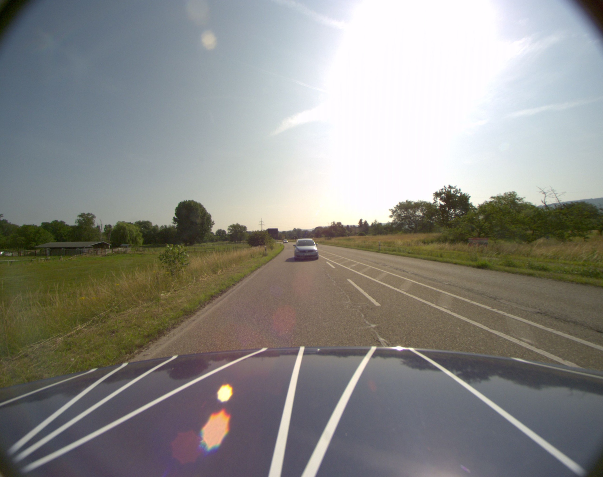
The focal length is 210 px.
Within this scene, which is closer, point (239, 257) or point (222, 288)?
point (222, 288)

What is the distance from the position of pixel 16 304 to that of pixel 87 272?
17160 millimetres

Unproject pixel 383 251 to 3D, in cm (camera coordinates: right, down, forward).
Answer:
(743, 100, 1937)

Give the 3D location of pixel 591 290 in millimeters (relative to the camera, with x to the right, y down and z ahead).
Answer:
(7693, 1324, 5639)

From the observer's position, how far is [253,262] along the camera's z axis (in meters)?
16.6

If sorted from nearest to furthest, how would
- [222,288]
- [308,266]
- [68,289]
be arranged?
[222,288], [308,266], [68,289]

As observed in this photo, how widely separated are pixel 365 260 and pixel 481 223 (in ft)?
57.0

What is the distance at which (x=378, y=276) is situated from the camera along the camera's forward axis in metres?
8.69

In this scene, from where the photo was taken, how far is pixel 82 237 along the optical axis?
72.6 meters

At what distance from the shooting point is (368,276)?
28.6 feet

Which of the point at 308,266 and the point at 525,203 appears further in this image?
the point at 525,203

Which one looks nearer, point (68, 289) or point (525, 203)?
point (68, 289)

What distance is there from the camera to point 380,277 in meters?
8.37

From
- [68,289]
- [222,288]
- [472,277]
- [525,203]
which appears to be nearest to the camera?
[222,288]

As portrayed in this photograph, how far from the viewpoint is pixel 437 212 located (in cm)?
3660

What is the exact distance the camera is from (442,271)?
9178 mm

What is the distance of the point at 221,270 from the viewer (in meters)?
11.7

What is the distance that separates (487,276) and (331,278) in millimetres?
5861

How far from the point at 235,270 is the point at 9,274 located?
33.0m

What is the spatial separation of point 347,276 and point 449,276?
385cm

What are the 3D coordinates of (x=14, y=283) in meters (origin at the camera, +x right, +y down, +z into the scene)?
(-26.48, 3.88, 19.44)

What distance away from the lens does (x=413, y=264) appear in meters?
11.6

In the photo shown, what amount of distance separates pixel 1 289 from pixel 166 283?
2242 centimetres
